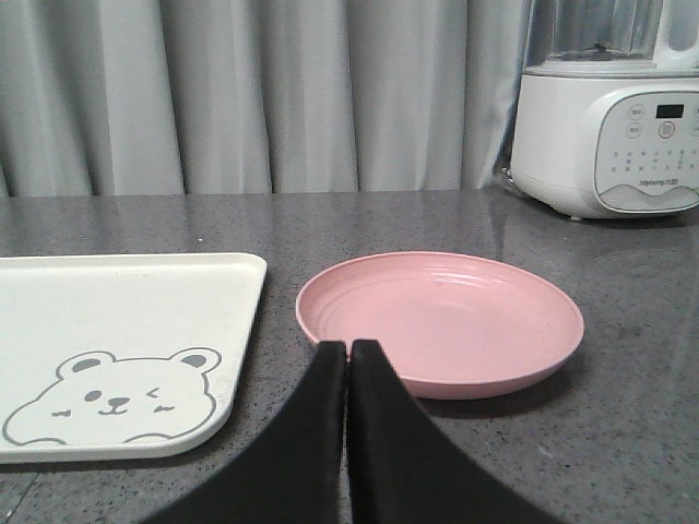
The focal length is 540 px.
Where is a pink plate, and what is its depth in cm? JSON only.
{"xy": [437, 317], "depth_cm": 41.1}
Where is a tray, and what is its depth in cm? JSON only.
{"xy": [110, 349], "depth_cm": 37.7}
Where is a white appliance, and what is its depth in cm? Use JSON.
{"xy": [606, 121], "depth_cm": 57.5}
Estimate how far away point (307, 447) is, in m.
0.075
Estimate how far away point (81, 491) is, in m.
0.262
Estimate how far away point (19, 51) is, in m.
0.728
